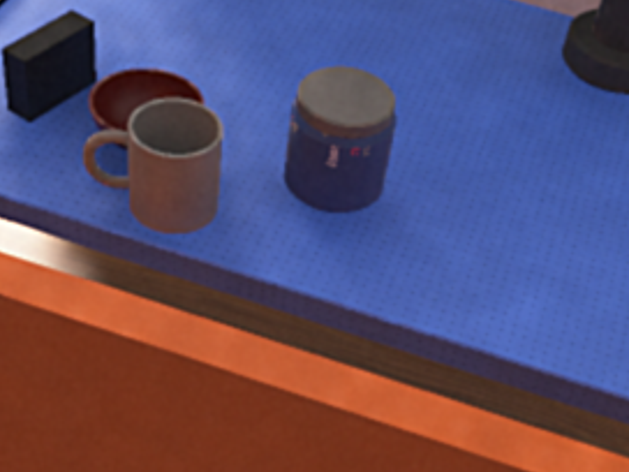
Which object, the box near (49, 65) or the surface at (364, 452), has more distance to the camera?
the box near (49, 65)
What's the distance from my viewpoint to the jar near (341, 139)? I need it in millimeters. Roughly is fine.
933 mm
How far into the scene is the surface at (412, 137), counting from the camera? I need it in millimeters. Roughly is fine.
1077 mm
